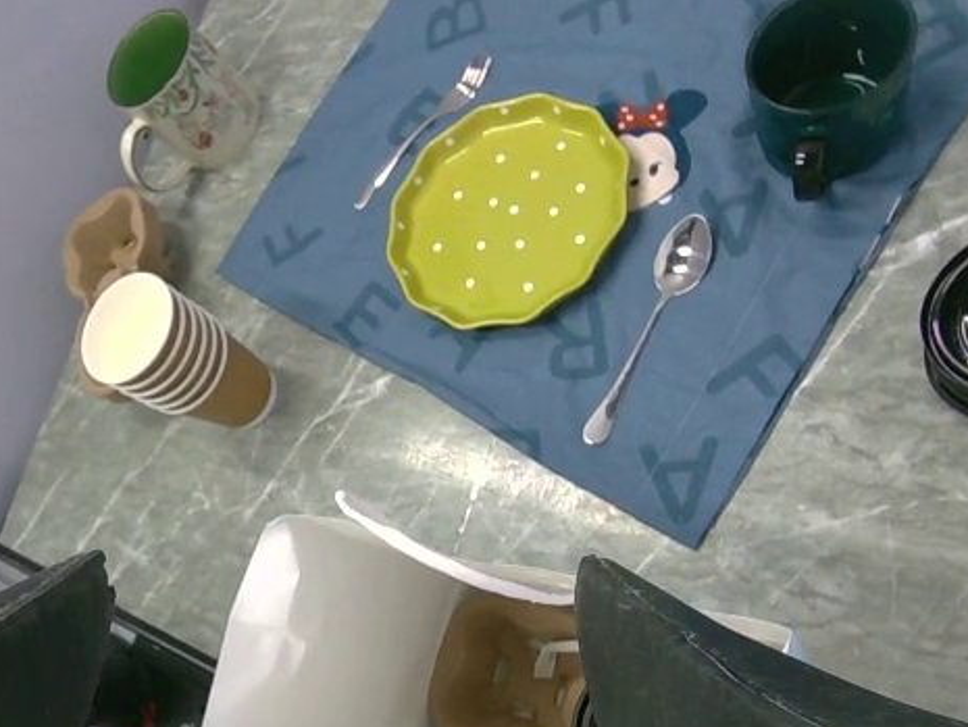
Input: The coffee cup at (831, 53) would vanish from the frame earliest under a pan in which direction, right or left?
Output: Left.
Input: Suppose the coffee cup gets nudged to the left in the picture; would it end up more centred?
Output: Yes.
